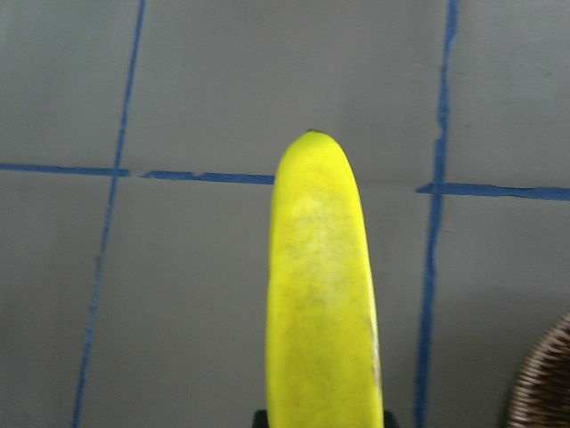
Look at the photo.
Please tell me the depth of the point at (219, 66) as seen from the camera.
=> 49.2 cm
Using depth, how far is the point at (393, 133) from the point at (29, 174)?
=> 53.0 cm
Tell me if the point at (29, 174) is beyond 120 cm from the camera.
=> no
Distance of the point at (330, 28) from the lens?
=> 43.8 cm
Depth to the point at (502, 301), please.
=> 33.6 cm
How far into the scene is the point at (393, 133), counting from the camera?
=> 39.4 cm
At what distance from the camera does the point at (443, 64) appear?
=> 38.3 cm
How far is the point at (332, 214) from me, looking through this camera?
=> 14.2 cm
